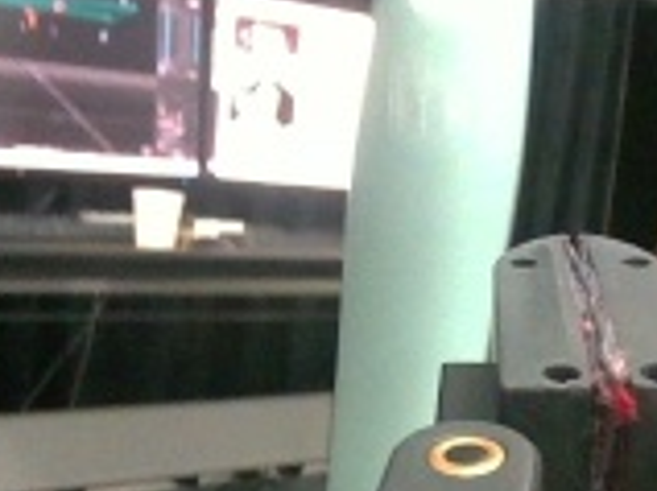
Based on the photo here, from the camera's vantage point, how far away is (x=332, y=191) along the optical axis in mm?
1780

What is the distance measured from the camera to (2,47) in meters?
1.508

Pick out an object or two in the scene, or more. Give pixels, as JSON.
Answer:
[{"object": "teal handle", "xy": [440, 162]}]

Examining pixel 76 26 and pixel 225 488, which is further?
pixel 225 488

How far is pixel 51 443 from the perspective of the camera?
5.525ft

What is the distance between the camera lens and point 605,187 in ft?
8.433

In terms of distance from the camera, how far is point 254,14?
5.435ft

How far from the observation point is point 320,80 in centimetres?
172.1

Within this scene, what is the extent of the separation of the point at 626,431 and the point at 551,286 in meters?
0.026

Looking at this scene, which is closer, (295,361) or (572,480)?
(572,480)

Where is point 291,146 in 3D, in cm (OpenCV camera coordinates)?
(-6.1, -18.3, 172.3)

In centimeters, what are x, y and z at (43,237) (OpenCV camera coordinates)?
(-41.0, -1.0, 141.8)

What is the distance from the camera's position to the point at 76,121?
5.147 ft

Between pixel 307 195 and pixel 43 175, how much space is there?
48.7 centimetres

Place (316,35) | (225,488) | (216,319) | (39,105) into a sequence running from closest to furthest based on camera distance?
(39,105), (316,35), (216,319), (225,488)

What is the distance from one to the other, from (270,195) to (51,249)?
2.327 feet

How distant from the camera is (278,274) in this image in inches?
46.93

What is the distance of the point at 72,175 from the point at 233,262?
1.724 feet
